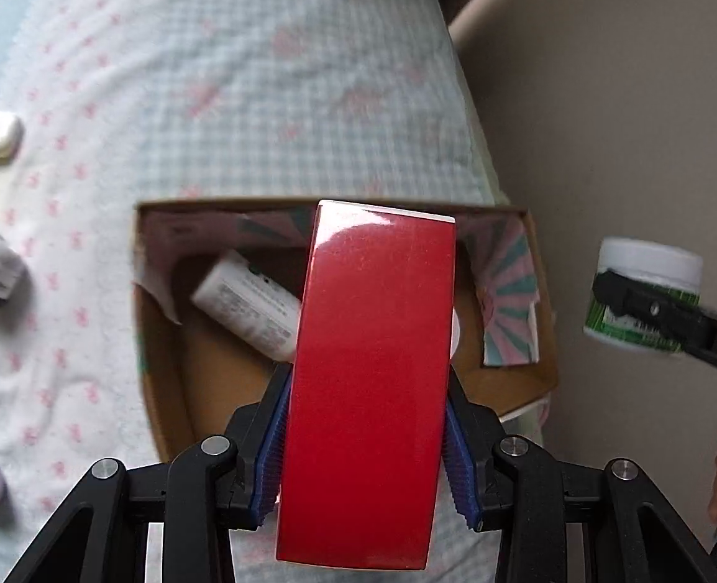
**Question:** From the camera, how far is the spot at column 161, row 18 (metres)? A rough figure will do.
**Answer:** 0.32 m

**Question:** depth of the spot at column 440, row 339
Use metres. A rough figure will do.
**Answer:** 0.10 m

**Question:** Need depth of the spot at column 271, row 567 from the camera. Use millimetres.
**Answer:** 270 mm

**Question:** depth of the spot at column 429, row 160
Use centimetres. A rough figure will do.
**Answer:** 44 cm

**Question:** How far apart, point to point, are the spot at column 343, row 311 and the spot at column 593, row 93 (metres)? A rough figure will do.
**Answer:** 0.58 m

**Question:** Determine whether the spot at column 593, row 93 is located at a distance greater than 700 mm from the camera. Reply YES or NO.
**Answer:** NO

